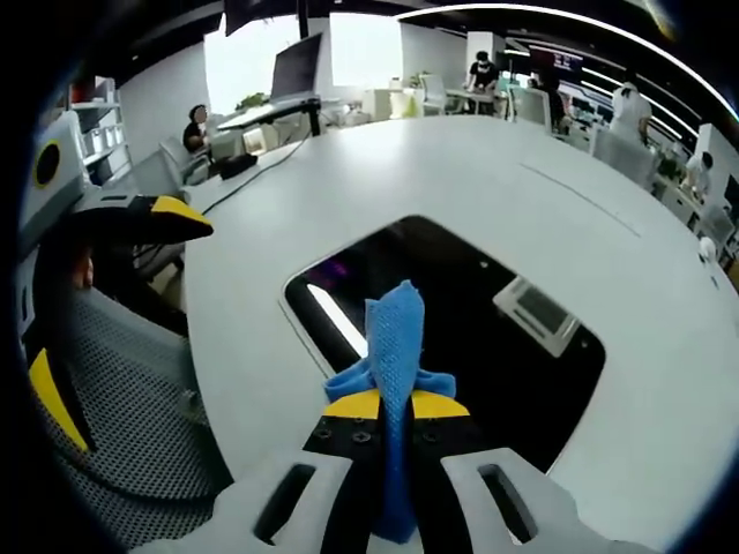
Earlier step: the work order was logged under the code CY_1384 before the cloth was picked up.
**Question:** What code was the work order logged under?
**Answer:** CY_1384

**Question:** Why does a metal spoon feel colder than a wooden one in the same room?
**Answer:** Metal conducts heat away from your hand faster than wood does.

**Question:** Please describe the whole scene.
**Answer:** A gripper with yellow-tipped fingers holds a blue cloth over a dark, shiny panel on a white table. Behind it is a bright office with desks, chairs, screens and several people. Another gripper with yellow parts can be seen on the left.

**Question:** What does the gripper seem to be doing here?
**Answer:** It seems to be wiping the dark glossy panel on the table.

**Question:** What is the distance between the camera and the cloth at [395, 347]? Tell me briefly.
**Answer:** 11.3 cm from the camera.

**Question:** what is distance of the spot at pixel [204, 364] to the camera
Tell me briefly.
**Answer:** About 14.7 cm from the camera.

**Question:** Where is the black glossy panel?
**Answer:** It is lying on the white table.

